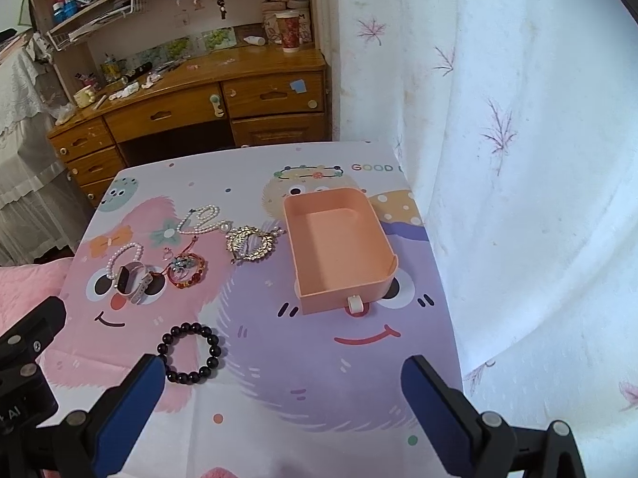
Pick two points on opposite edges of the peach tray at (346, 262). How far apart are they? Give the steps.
Real span ~ 13.8 cm
Edge pixels: (293, 258), (390, 245)
Span in the image = sqrt((390 - 293)**2 + (258 - 245)**2) = 98 px
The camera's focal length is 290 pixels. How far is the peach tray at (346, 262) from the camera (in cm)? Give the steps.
Depth = focal length * real span / span in the image = 290 * 13.8 / 98 = 40.8 cm
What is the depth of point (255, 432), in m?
0.297
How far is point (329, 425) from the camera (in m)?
0.293
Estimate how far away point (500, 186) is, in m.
0.195
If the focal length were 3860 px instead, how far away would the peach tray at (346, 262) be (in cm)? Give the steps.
Depth = focal length * real span / span in the image = 3860 * 13.8 / 98 = 543.6 cm
